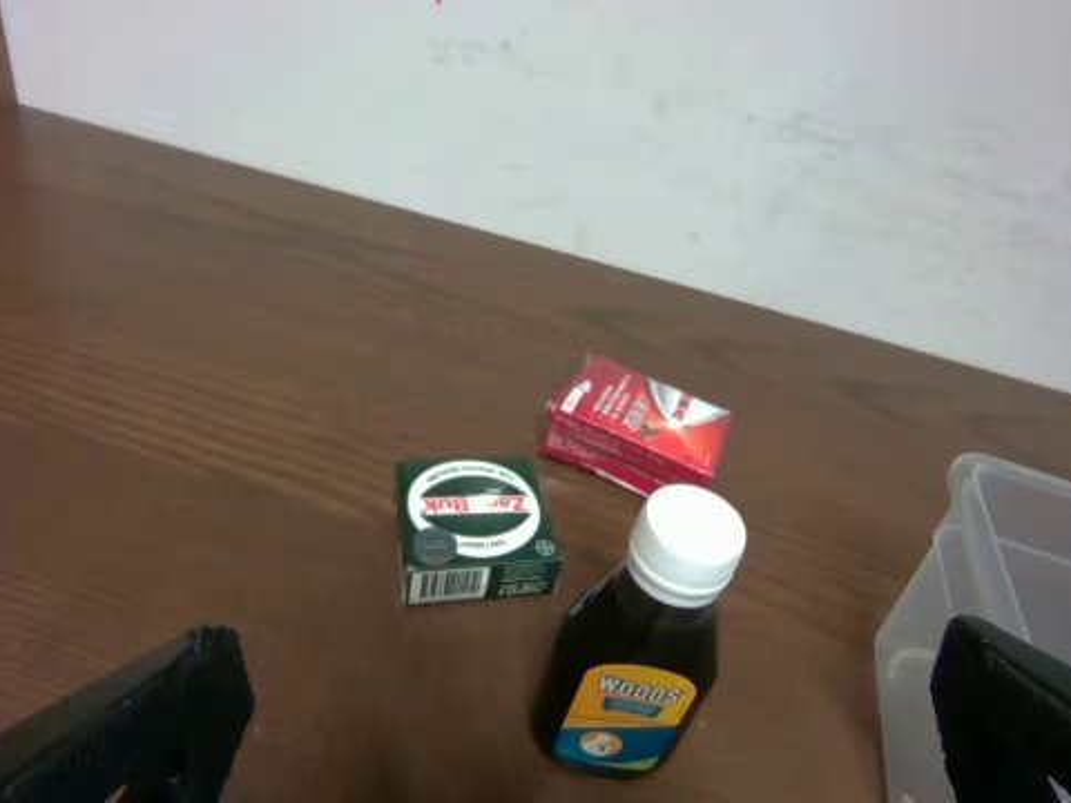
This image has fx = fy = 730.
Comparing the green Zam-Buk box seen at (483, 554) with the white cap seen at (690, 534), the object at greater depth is the green Zam-Buk box.
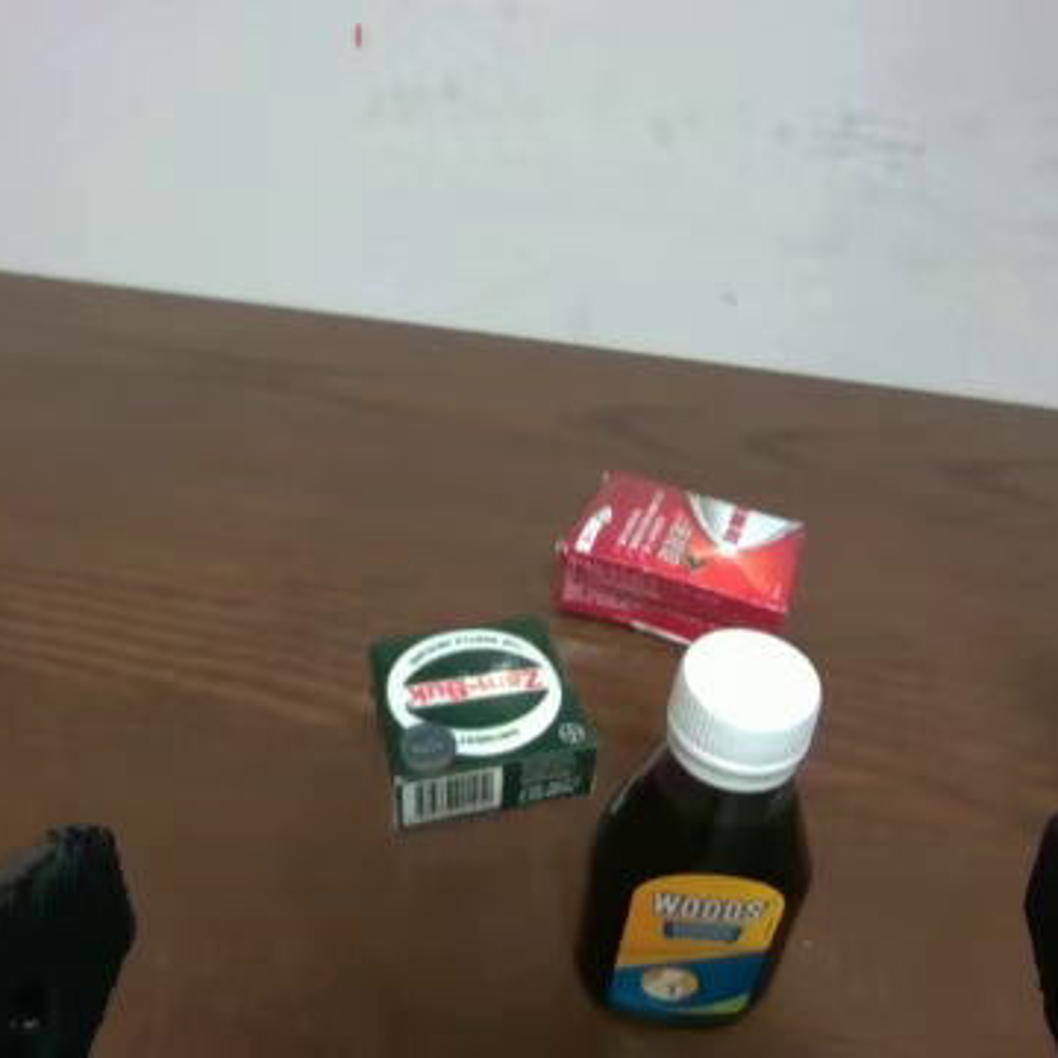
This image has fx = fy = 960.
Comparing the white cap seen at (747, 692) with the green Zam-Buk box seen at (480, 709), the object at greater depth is the green Zam-Buk box.
